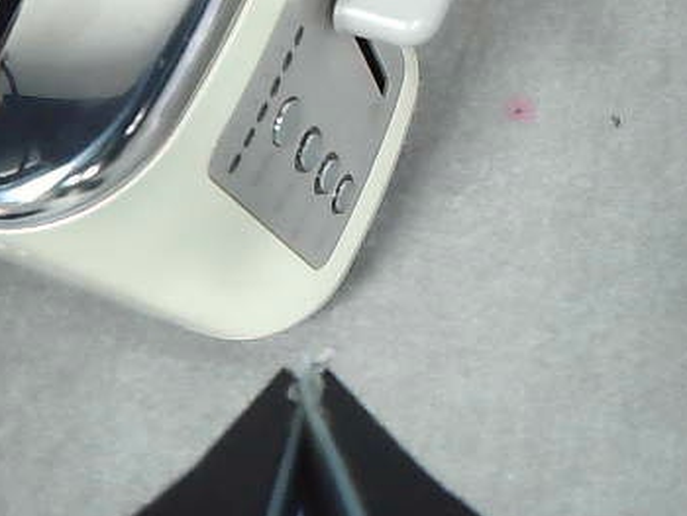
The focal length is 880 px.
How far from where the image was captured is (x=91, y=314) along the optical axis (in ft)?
1.257

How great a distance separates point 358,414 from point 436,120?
267 mm

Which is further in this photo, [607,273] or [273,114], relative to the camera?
[607,273]

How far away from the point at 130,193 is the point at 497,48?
0.713 ft

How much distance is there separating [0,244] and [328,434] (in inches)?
5.13

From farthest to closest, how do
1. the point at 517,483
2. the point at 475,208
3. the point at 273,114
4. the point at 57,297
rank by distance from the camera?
1. the point at 57,297
2. the point at 475,208
3. the point at 517,483
4. the point at 273,114

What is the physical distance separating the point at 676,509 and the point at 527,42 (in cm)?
18.7

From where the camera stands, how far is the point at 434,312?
1.142 feet

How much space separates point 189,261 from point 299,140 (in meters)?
0.048

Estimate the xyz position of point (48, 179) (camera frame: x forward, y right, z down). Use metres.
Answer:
(0.190, -0.064, -0.017)

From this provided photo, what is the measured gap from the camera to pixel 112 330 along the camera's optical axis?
37.9 centimetres

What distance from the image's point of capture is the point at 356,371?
0.350 meters

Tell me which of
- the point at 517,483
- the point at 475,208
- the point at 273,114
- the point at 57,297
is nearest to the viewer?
the point at 273,114

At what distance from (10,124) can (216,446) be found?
0.396ft

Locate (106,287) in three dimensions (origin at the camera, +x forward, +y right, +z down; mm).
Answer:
(246, -66, 8)

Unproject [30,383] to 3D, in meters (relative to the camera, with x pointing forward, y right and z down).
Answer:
(0.383, -0.135, 0.054)

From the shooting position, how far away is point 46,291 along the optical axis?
39.1 cm

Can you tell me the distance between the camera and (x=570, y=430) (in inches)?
12.88

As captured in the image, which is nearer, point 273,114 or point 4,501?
point 273,114

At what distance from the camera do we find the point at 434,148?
0.364 m

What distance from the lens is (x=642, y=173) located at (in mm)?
342

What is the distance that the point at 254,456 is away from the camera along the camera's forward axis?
100 millimetres

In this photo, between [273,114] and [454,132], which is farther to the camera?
[454,132]
